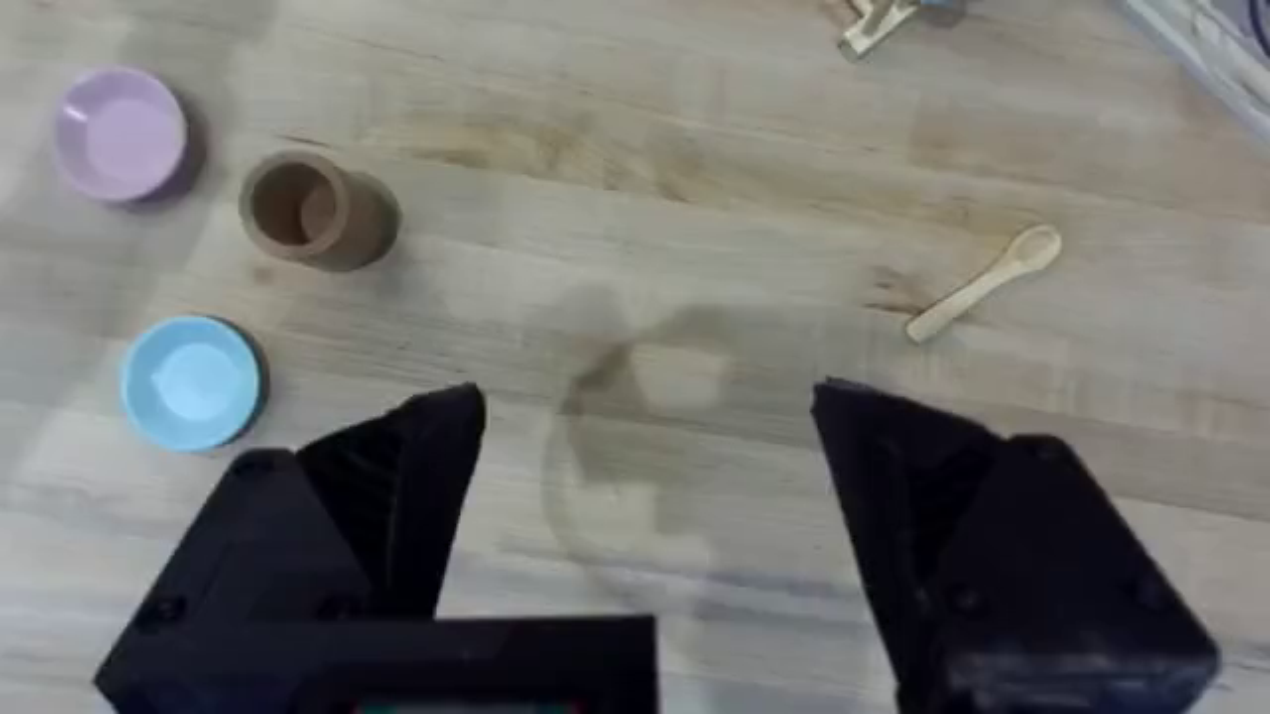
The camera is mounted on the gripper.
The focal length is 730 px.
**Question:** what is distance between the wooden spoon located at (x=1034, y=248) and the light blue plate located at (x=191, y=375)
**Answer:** 513 mm

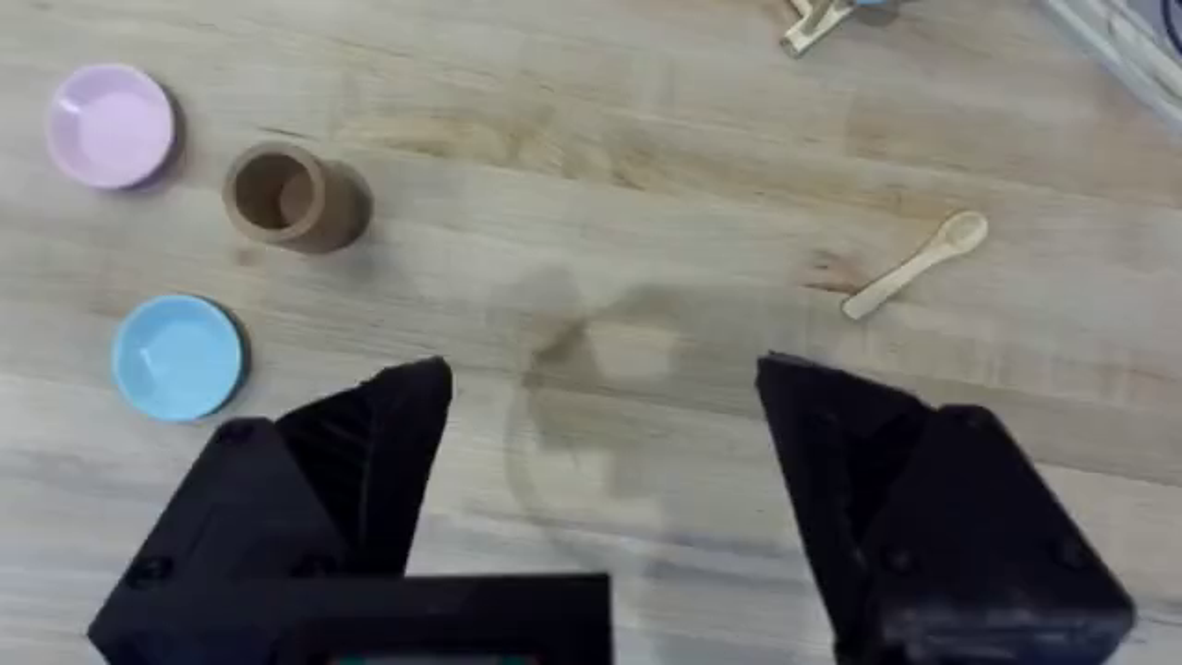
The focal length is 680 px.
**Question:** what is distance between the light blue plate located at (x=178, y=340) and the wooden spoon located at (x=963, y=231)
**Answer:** 512 mm

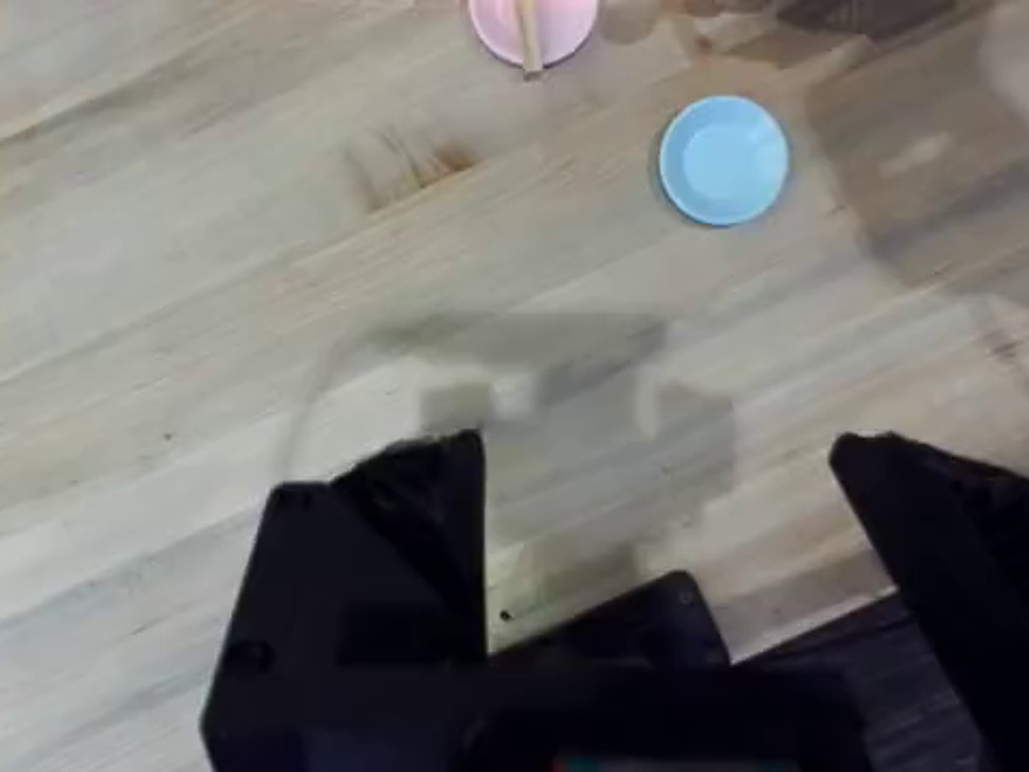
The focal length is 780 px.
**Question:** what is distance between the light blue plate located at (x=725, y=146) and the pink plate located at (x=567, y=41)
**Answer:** 118 mm

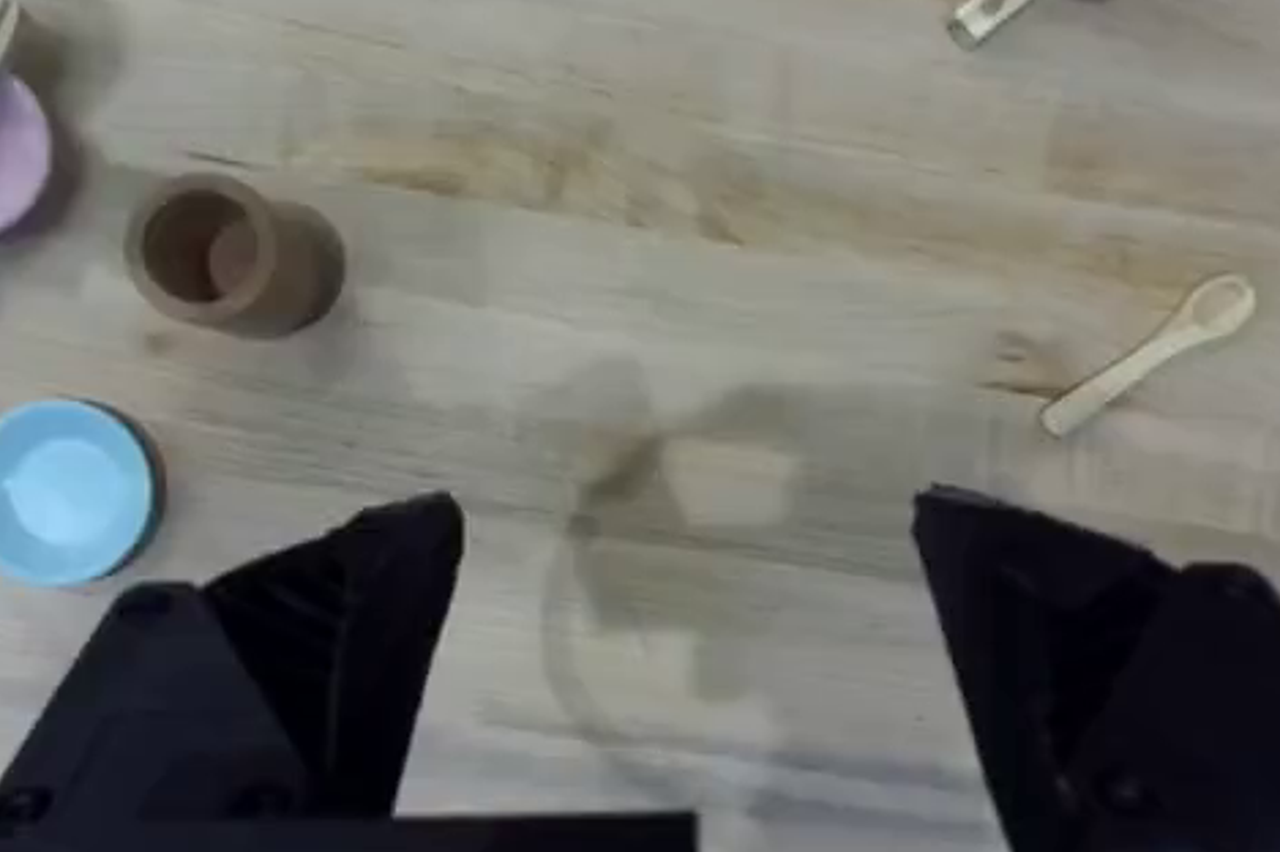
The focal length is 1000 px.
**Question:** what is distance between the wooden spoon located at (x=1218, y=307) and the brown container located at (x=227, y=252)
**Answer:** 432 mm

